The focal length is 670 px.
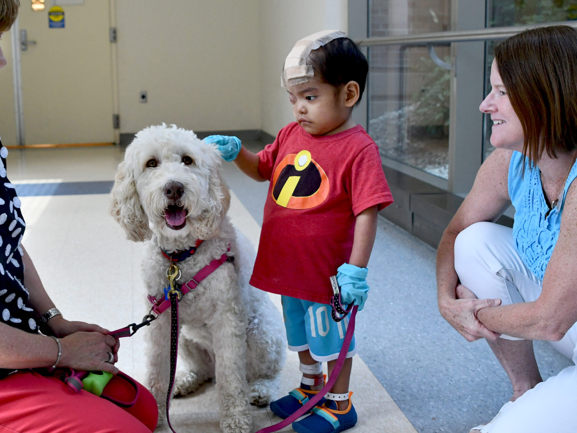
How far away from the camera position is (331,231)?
5.69 feet

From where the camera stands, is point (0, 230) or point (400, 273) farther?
point (400, 273)

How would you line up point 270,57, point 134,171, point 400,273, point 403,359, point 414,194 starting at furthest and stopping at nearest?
1. point 270,57
2. point 414,194
3. point 400,273
4. point 403,359
5. point 134,171

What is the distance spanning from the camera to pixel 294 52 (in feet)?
5.55

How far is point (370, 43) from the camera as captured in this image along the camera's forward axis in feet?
14.8

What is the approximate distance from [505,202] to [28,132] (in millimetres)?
7691

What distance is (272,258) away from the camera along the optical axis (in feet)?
5.90

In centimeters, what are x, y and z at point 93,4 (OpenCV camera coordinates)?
(-240, -260, 818)

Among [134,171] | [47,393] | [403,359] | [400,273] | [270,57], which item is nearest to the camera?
[47,393]

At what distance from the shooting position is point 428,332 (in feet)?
7.95

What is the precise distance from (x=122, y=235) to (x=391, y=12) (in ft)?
7.65

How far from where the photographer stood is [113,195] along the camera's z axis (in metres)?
1.70

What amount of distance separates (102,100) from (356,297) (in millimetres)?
7512

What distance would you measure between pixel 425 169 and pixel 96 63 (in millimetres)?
5527

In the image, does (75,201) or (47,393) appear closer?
(47,393)

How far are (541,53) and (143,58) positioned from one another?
7.62 meters

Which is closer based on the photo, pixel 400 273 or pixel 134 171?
pixel 134 171

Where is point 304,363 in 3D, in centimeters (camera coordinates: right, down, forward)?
(4, 42, 192)

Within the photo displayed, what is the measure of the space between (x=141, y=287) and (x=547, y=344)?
161cm

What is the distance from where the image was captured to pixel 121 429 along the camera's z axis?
57.5 inches

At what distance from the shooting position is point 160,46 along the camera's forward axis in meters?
8.47

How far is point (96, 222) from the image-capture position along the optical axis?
4.13 m

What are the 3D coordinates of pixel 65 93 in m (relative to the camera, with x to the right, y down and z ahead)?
(-2.81, -1.55, 8.36)
